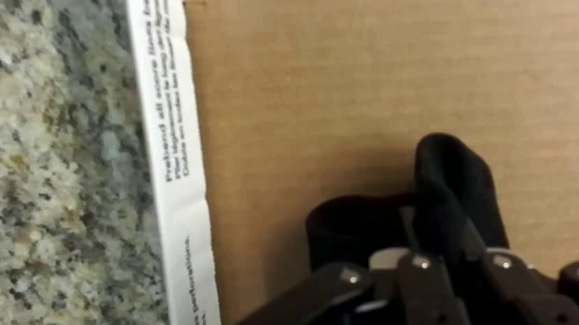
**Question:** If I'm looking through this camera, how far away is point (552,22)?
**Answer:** around 17.6 cm

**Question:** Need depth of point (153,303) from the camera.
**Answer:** around 21.5 cm

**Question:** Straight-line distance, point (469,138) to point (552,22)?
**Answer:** around 4.9 cm

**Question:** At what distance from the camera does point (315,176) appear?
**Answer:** around 19.6 cm

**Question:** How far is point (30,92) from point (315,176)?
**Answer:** around 11.4 cm

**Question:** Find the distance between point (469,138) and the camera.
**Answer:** around 18.6 cm

